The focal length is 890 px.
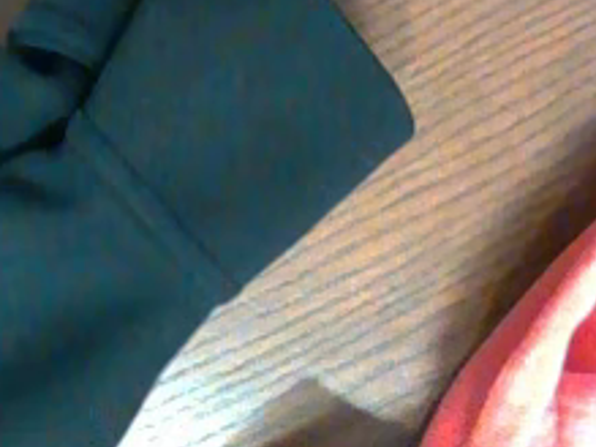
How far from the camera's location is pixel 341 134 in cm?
25.7

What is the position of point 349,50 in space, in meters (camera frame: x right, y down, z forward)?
(0.012, -0.046, 0.253)

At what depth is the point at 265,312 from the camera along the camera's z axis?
10.71 inches

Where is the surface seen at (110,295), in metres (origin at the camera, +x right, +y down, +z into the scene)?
(-0.055, 0.021, 0.255)

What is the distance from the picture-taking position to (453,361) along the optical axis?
0.284 metres

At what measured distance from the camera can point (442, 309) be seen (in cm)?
28.1

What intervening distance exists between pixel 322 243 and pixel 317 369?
1.52 inches

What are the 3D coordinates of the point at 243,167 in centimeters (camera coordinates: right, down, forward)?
(-1.6, -1.6, 25.5)

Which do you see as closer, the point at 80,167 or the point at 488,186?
the point at 80,167

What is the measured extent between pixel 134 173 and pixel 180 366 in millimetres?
62

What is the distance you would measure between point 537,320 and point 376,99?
0.074 m

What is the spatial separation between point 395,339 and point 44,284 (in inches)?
4.22

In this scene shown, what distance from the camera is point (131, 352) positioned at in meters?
0.256

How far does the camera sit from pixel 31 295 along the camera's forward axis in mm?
248

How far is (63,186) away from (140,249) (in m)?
0.029

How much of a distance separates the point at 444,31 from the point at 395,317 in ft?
0.271

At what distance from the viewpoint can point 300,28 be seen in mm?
250

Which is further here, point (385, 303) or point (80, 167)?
point (385, 303)

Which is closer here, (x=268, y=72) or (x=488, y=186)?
(x=268, y=72)

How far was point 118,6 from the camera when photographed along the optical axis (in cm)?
25.1

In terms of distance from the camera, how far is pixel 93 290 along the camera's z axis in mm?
254
